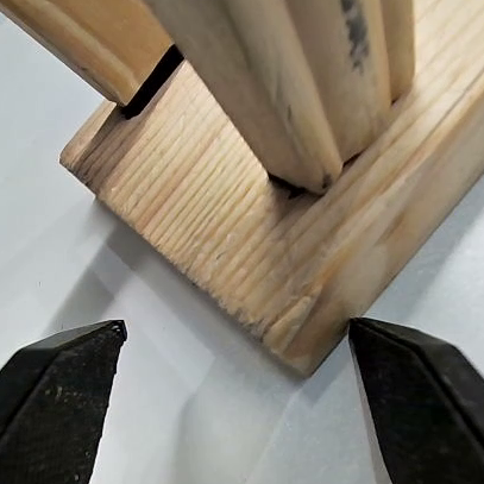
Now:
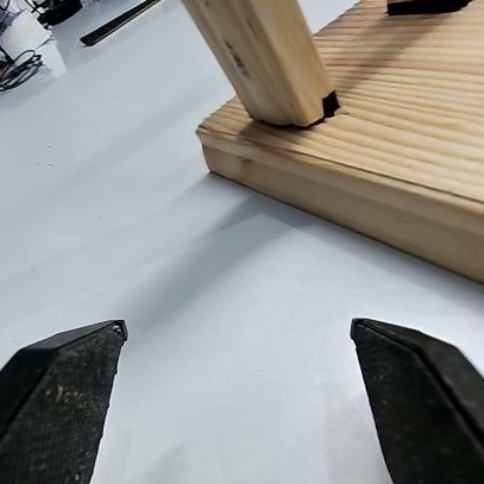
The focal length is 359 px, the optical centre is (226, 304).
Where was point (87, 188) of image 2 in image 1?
[1, 252]
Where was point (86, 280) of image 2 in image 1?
hidden
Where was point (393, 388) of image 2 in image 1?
on the gripper
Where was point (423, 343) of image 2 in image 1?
on the gripper
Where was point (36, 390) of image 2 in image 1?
on the gripper
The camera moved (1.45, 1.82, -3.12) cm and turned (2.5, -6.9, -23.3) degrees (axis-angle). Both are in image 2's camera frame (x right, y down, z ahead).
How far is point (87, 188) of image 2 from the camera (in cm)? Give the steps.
Match in image 1: (1, 252)
Lens distortion: small
Corrected for the turn = (1, 252) rotated by (-2.5, 6.9, 23.3) degrees = (90, 200)
Disparity in y = 200 - 188 = 12 px
Pixels from centre = 200 - 304 = -104 px
Depth = (focal length · move down - pixels from centre · move ahead) / disparity = (359 · 1.82 - (-104) · (-3.12)) / 12 = (653.38 - 324.48) / 12 = 328.9 / 12 = 27.4 cm
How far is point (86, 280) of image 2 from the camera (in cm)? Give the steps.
Match in image 1: hidden, so can't triangulate
Depth ≈ 18.9 cm
